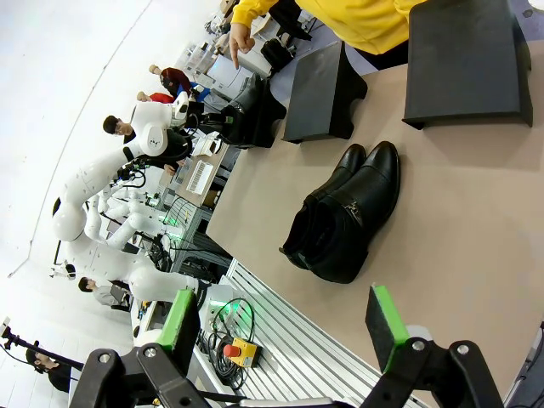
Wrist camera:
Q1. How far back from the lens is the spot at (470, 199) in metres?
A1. 0.381 meters

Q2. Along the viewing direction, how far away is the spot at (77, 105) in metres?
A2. 4.105 meters

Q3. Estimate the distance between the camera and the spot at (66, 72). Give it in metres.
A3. 3.809 meters

